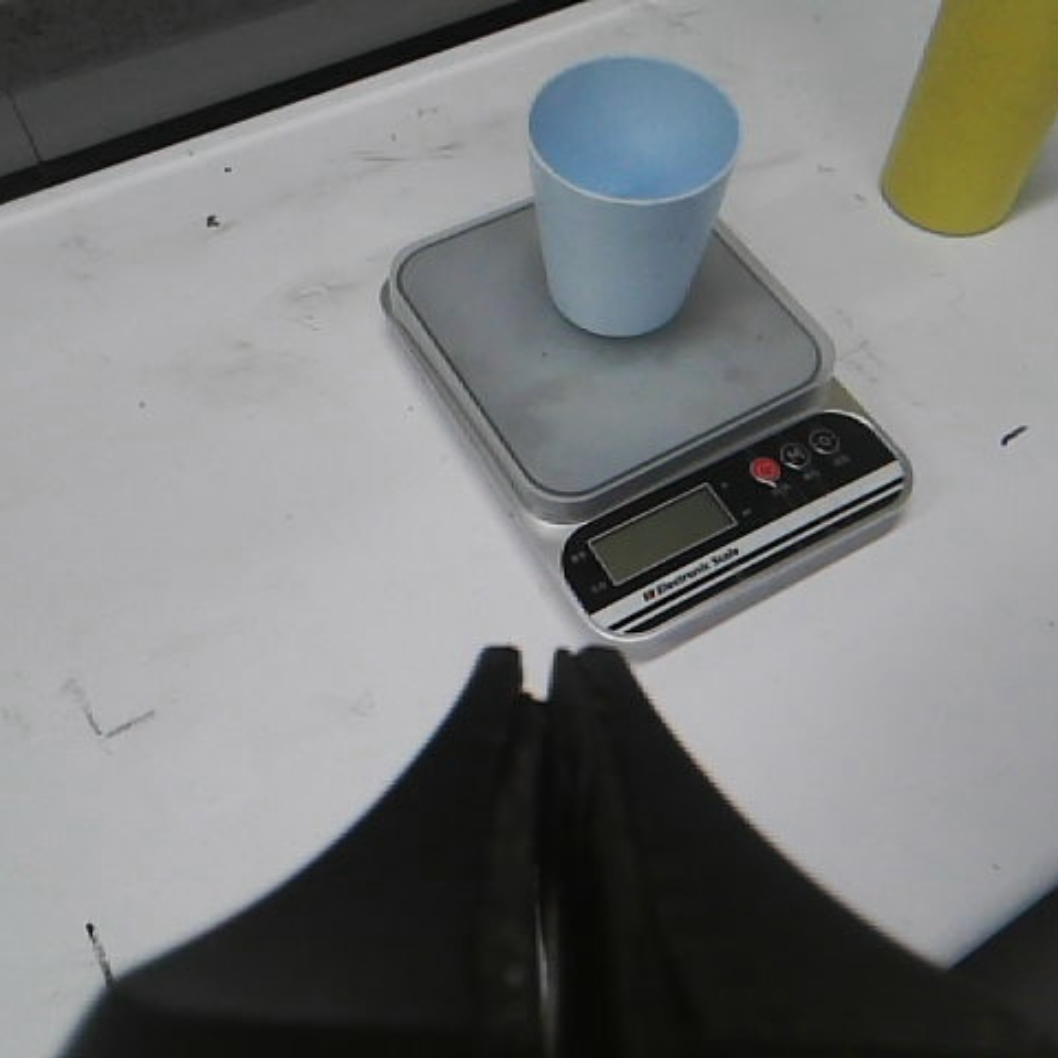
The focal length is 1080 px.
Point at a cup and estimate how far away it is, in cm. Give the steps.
Location: (635, 133)
Endpoints: (633, 58), (633, 336)
Size in the image = 336 - 58 = 278 px
Real size ≈ 10.1 cm
Depth = focal length · real size / size in the image = 1080 · 10.1 / 278 = 39.2 cm
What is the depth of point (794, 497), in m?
0.41
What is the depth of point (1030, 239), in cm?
52.0
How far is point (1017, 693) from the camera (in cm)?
39.2
